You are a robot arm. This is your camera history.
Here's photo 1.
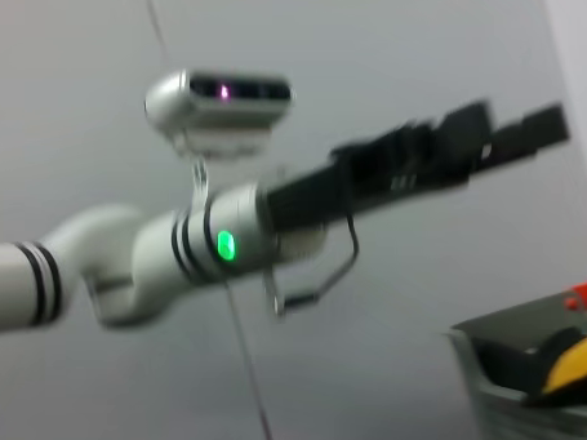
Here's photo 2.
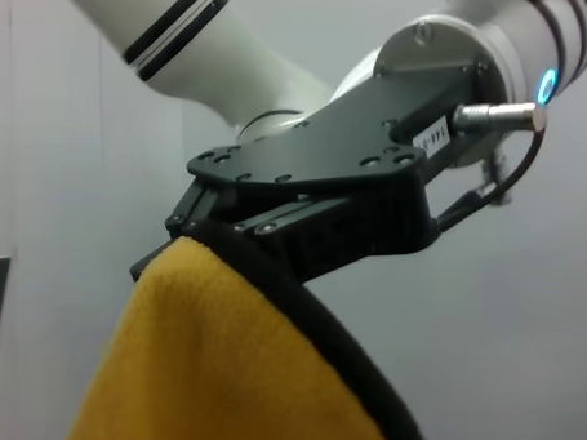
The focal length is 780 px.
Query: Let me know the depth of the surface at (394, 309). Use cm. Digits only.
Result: 70.9
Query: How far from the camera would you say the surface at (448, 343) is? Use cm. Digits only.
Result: 70.1
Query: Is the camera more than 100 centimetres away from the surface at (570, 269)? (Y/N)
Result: N
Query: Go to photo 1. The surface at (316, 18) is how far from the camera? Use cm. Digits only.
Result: 76.4
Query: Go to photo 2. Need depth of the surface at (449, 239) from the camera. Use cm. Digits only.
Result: 69.8
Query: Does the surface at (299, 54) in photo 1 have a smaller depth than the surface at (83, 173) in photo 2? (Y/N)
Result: Y
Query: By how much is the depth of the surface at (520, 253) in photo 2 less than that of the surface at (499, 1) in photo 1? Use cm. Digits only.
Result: 13.3
